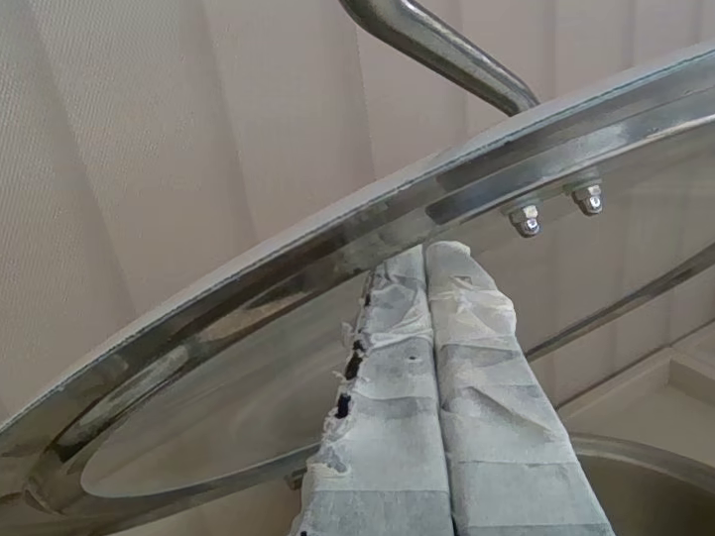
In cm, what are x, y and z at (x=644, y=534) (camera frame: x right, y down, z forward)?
(17.1, 15.9, 37.0)

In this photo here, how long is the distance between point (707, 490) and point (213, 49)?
348 mm

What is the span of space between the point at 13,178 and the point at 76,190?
2.7cm

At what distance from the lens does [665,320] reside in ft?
1.897

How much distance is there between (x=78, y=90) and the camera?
0.301 m

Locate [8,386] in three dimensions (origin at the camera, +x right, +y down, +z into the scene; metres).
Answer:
(-0.176, 0.060, 0.326)

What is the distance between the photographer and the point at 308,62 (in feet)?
1.153

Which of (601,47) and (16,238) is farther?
(601,47)

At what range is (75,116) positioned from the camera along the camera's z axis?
0.304m

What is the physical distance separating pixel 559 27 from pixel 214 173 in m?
0.247

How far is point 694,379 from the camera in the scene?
1.871 ft

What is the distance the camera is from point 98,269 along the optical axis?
0.331 m

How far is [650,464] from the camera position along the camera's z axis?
1.188 feet

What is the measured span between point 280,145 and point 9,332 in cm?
16.7

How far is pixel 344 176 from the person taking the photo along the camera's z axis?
1.261ft

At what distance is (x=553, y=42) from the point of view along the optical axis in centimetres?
42.7

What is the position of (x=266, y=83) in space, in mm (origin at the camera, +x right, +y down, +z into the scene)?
(-47, -96, 344)

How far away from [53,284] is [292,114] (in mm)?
151

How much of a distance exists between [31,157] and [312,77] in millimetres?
147
